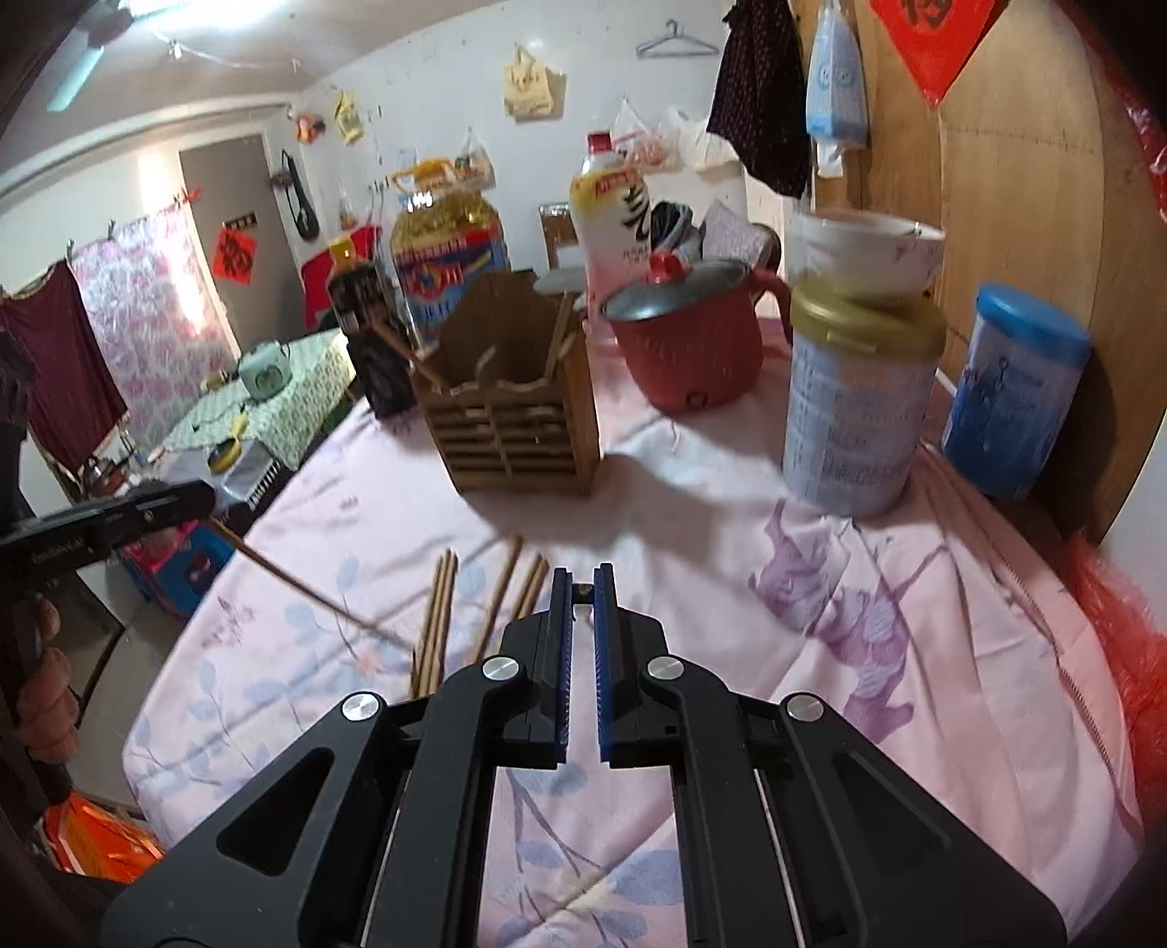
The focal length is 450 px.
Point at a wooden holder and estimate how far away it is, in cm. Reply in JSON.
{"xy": [512, 423], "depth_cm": 37.1}
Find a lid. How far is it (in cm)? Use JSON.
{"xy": [909, 334], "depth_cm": 22.9}
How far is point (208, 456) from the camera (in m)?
1.277
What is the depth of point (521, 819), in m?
0.197
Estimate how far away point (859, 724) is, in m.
0.198
